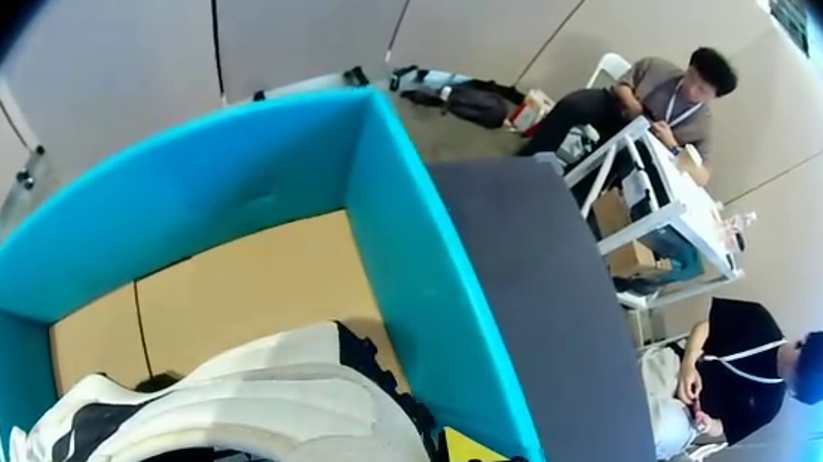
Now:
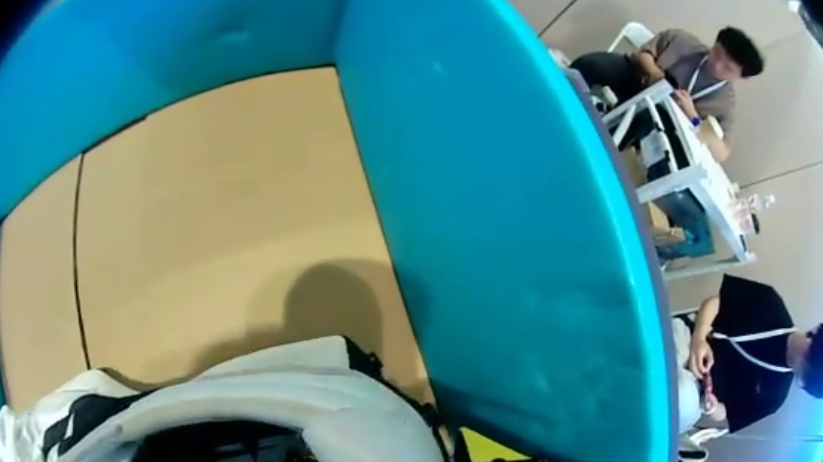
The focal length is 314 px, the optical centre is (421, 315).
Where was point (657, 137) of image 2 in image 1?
[637, 176]
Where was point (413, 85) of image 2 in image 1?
[413, 285]
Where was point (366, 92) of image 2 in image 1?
[376, 257]
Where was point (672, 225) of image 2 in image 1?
[657, 258]
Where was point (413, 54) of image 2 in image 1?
[411, 263]
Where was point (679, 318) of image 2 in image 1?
[669, 347]
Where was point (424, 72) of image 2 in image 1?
[419, 283]
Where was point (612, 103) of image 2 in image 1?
[595, 140]
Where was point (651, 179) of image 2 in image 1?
[634, 218]
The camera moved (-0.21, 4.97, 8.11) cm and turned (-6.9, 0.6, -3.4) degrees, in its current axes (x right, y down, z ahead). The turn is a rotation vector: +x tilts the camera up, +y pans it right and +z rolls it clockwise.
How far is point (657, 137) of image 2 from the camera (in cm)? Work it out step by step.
In image 1: (637, 176)
Lens distortion: too large to triangulate
Depth ≈ 65.0 cm
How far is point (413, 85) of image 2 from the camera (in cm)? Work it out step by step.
In image 1: (413, 285)
Lens distortion: too large to triangulate
Depth ≈ 9.8 cm
